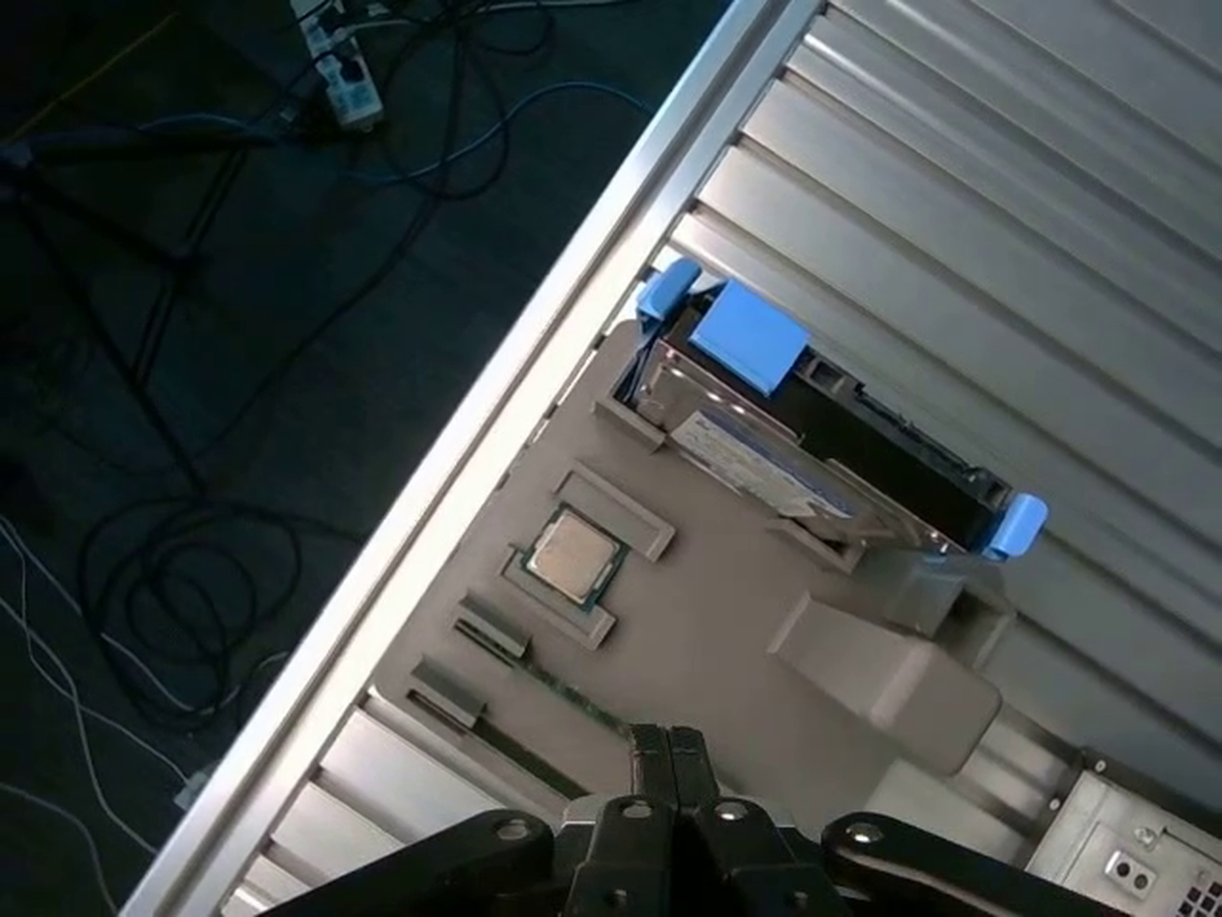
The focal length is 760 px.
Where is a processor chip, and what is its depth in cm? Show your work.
Pixel: (575, 554)
Endpoints: (541, 535), (608, 580)
Size in pixels = √((608 - 541)² + (580 - 535)²) = 81 px
Real size ≈ 3.6 cm
Depth = focal length · real size / size in pixels = 760 · 3.6 / 81 = 33.8 cm
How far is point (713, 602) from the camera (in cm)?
34.4
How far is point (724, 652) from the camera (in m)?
0.344
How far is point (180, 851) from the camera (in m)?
0.341
